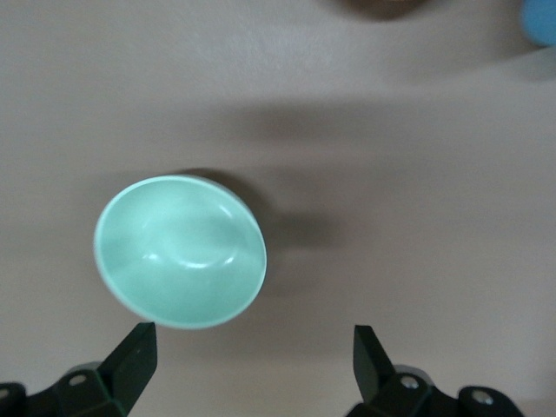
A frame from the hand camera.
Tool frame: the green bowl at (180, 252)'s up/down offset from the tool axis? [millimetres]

up by 3mm

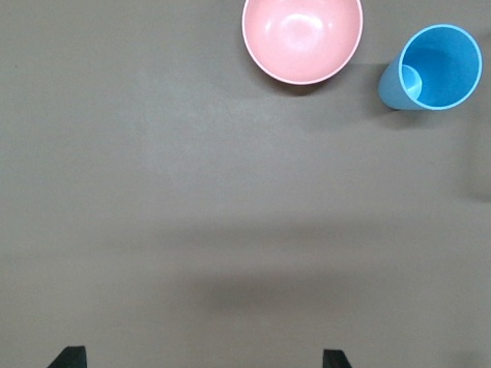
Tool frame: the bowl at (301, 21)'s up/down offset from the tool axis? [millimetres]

up by 251mm

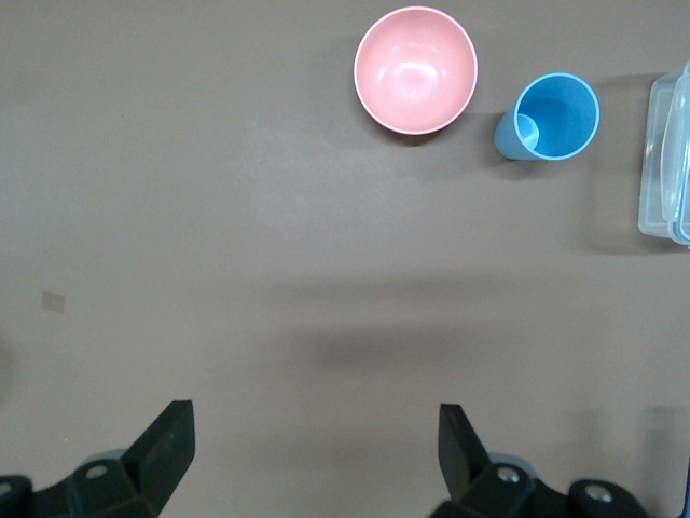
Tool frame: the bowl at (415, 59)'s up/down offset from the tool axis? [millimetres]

up by 255mm

